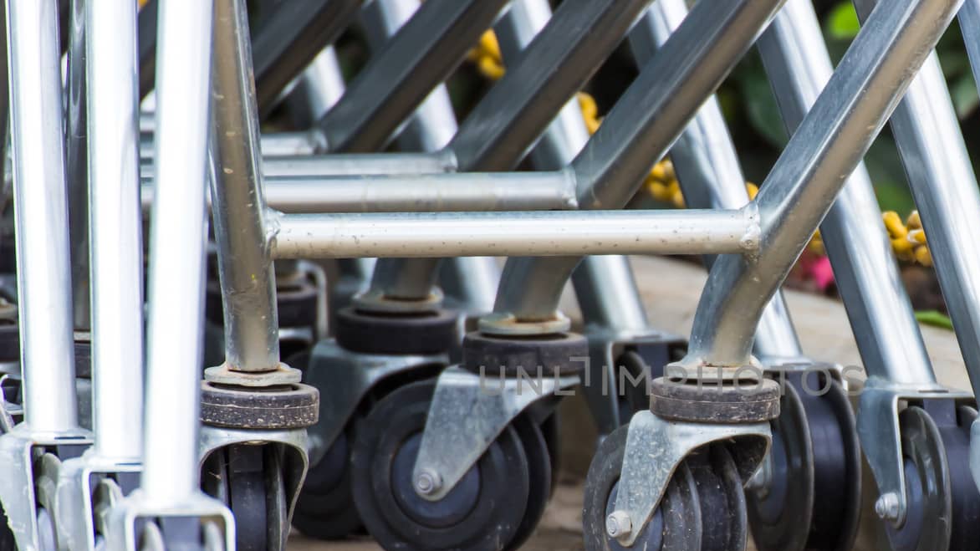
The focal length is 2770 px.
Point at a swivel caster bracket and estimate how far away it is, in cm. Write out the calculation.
Position in the image: (474, 422)
Edge pixels: (414, 470), (574, 374)
Apparent size = √((574 - 414)² + (470 - 374)²) = 187 px
Actual size ≈ 13.6 cm
Depth = focal length × actual size / apparent size = 2770 × 13.6 / 187 = 201.5 cm
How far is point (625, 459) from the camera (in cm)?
182.1
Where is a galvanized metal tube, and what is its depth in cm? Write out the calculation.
Position in the image: (517, 232)
Edge pixels: (276, 236), (753, 232)
Apparent size = √((753 - 276)² + (236 - 232)²) = 477 px
Actual size ≈ 28.8 cm
Depth = focal length × actual size / apparent size = 2770 × 28.8 / 477 = 167.2 cm
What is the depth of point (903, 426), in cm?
190.3
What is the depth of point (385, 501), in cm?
204.8
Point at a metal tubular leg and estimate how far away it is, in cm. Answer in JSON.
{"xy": [965, 247], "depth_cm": 181.5}
